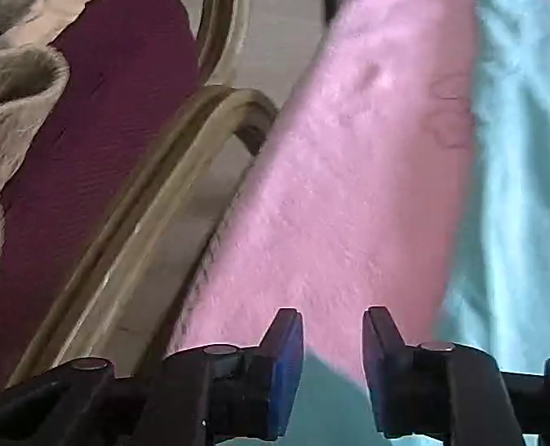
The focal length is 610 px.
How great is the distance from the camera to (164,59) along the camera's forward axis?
11.21 inches

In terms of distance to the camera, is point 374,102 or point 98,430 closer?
point 98,430

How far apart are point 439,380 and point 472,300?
0.123 m

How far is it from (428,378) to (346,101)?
8.51 inches

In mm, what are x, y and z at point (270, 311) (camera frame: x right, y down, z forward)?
(-2, 34, 231)

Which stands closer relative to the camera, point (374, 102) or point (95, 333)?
point (95, 333)

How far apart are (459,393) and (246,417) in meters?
0.035

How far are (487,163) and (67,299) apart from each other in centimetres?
18.2

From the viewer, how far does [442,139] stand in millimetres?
274

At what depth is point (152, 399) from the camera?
0.086m

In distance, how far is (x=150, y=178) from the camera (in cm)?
26.4

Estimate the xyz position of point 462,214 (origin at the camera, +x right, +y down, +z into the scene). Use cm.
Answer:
(7.8, -0.3, 24.4)

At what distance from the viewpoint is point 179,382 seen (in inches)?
3.57

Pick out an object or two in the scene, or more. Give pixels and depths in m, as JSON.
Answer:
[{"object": "pink cloth", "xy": [351, 159], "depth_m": 0.274}]

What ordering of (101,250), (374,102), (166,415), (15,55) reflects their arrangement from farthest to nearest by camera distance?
(374,102) → (101,250) → (15,55) → (166,415)

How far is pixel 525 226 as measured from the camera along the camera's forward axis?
233 mm

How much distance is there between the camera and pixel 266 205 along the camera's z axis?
26.4cm

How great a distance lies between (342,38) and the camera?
33.0 centimetres
